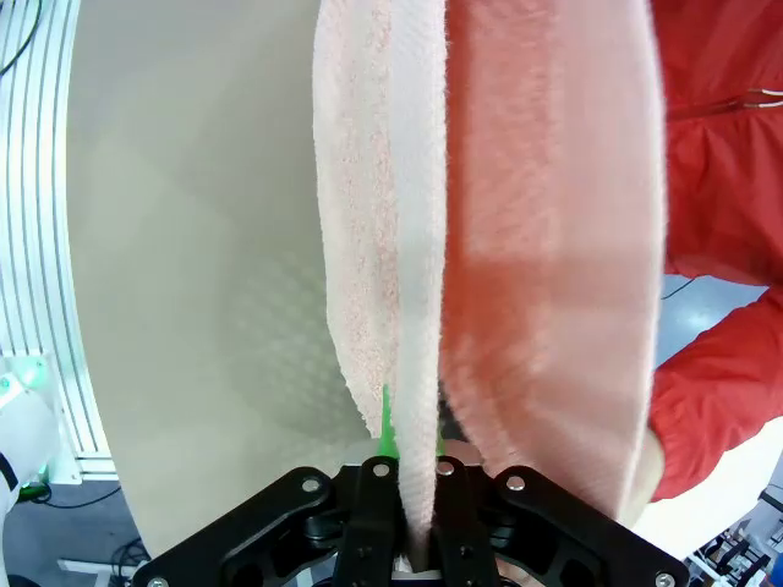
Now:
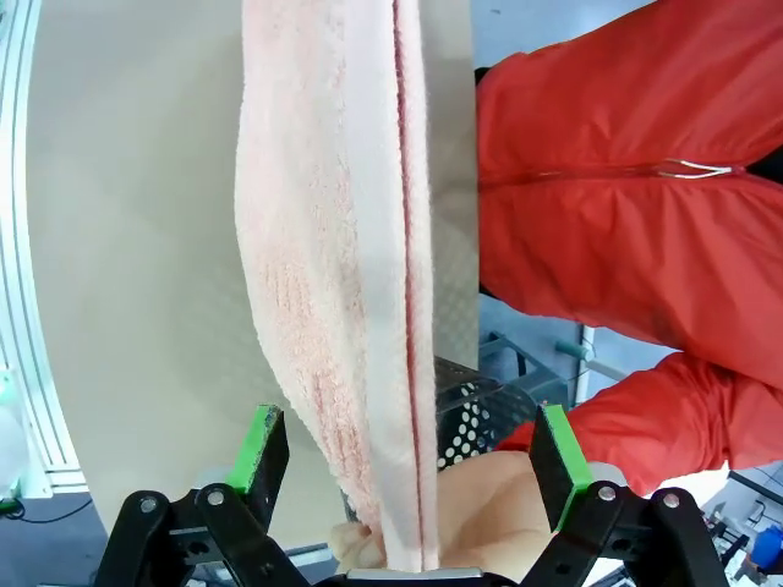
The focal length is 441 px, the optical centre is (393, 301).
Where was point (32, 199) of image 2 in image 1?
[72, 184]
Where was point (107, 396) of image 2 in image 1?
[145, 391]
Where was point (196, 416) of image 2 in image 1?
[238, 415]
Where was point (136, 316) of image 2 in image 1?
[180, 310]
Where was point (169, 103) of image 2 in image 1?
[222, 87]
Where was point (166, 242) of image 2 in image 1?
[216, 235]
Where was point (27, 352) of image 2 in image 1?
[62, 338]
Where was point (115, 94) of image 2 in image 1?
[164, 76]
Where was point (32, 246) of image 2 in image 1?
[71, 232]
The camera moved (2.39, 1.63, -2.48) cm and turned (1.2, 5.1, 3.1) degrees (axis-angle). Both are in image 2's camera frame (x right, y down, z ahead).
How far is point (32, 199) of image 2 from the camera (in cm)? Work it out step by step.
Same point in image 1: (72, 184)
Lens distortion: too large to triangulate
Depth ≈ 38.9 cm
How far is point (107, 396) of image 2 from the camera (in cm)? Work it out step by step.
Same point in image 1: (145, 391)
Lens distortion: too large to triangulate
Depth ≈ 46.8 cm
